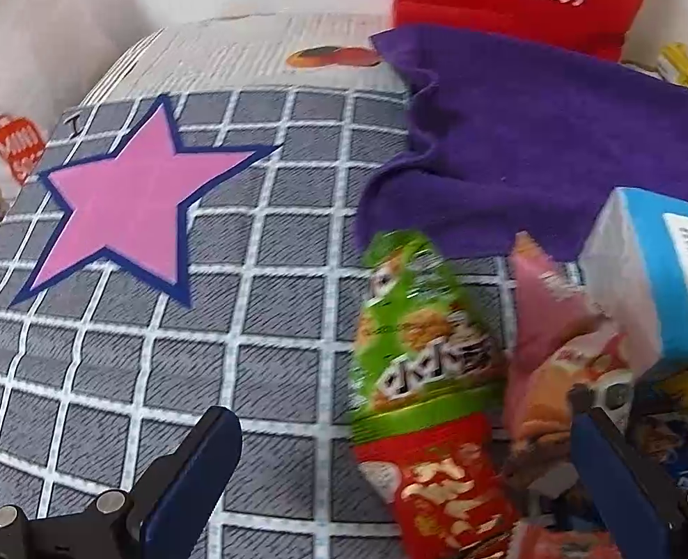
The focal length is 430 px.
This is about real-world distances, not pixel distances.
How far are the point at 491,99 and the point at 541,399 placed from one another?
0.833 feet

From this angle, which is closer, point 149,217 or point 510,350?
point 510,350

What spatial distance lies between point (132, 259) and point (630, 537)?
243 mm

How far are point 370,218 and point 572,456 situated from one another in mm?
140

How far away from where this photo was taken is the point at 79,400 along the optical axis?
169 mm

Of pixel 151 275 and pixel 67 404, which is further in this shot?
pixel 151 275

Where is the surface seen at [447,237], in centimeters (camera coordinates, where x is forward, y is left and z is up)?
(20.4, -5.0, 2.1)

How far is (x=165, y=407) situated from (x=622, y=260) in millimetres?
210

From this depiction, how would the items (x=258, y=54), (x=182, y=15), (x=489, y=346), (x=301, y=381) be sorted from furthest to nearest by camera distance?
(x=182, y=15) > (x=258, y=54) > (x=301, y=381) > (x=489, y=346)

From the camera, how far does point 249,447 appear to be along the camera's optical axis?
0.160 meters

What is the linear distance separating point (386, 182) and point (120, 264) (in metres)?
0.150

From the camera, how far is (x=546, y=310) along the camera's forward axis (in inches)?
5.25

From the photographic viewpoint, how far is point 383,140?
26.4 cm

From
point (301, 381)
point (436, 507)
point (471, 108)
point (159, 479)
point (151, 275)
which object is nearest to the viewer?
point (159, 479)

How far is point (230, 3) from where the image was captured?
405mm

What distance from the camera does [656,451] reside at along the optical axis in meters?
0.136

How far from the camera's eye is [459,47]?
303 mm

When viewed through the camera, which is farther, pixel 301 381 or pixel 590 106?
pixel 590 106

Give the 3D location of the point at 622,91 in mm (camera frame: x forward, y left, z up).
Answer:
(296, -242, 174)

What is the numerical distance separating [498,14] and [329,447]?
14.04 inches

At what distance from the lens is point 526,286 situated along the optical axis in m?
0.138

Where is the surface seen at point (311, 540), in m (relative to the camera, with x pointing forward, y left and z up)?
(0.139, 0.015, -0.097)

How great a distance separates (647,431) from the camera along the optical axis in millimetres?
142
